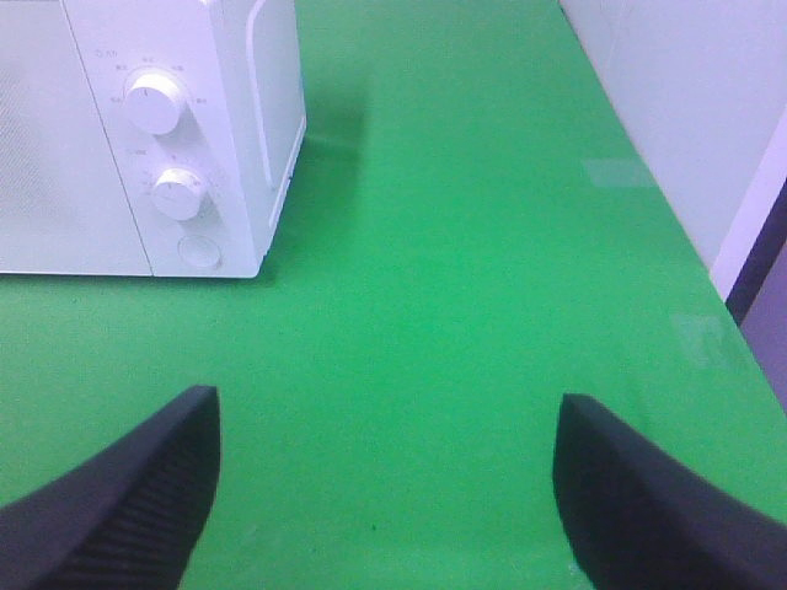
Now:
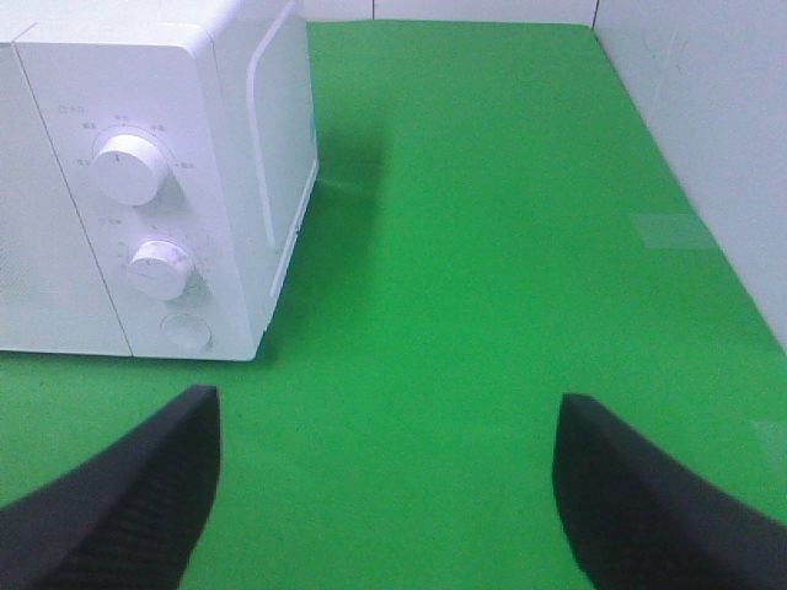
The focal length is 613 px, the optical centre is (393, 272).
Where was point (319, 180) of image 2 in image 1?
[307, 135]
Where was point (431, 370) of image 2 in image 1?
[407, 285]
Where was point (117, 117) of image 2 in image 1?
[144, 59]
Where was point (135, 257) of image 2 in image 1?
[158, 182]
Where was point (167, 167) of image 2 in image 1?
[185, 103]
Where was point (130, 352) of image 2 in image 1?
[151, 272]
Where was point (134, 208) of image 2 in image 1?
[157, 139]
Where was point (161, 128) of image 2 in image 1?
[180, 68]
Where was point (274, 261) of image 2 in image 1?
[271, 196]
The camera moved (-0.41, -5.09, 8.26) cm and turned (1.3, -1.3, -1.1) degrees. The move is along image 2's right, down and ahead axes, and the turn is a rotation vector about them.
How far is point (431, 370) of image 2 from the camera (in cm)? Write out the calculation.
Match in image 1: (407, 285)
Lens distortion: small
With the camera's turn undone = (407, 285) rotated by (-1.3, 1.3, 1.1) degrees = (421, 299)
Parallax in y = 299 - 370 = -71 px
Pixels from centre = 299 - 272 = 27 px
Depth = (focal length * move down - pixels from centre * move ahead) / parallax = (613 * (-5.09) - 27 * 8.26) / (-71) = (-3120.17 - 223.02) / (-71) = -3343.19 / (-71) = 47.1 cm
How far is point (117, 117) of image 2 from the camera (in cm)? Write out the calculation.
Match in image 1: (144, 59)
Lens distortion: small
With the camera's turn undone = (144, 59) rotated by (-1.3, 1.3, 1.1) degrees = (166, 72)
Parallax in x = 166 - 117 = 49 px
Pixels from centre = 166 - 393 = -227 px
Depth = (focal length * move right - pixels from centre * move ahead) / parallax = (613 * (-0.41) - (-227) * 8.26) / 49 = (-251.33 - (-1875.02)) / 49 = 1623.69 / 49 = 33.1 cm
